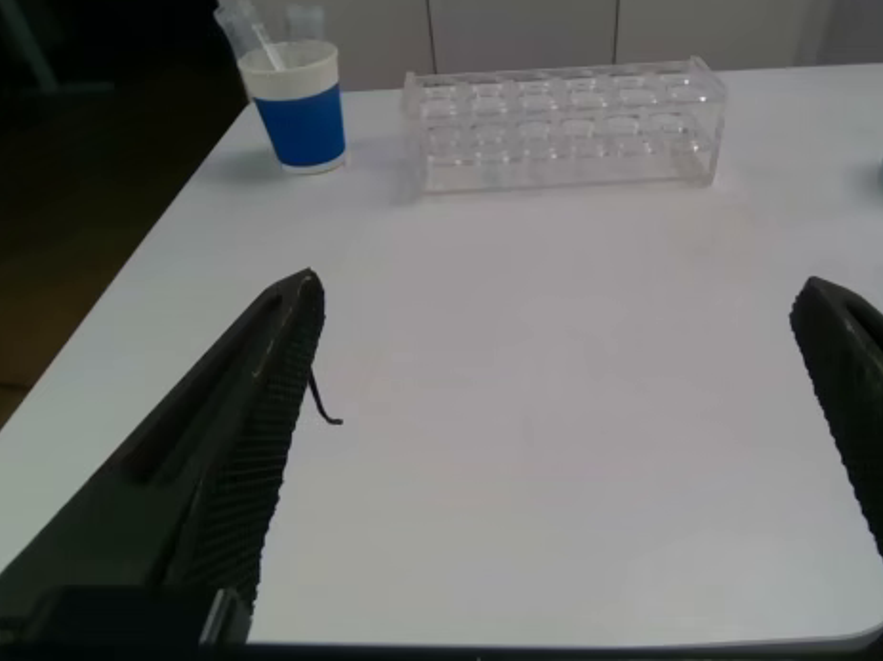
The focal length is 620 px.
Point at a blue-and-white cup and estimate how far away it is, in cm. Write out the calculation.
Position in the image: (296, 92)
Edge pixels: (286, 42), (298, 173)
Span in pixels = √((298 - 286)² + (173 - 42)²) = 132 px
Physical span ≈ 10.6 cm
Distance from the camera = focal length · physical span / span in pixels = 620 · 10.6 / 132 = 49.8 cm
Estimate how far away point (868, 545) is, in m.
0.26
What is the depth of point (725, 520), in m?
0.27
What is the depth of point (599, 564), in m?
0.25
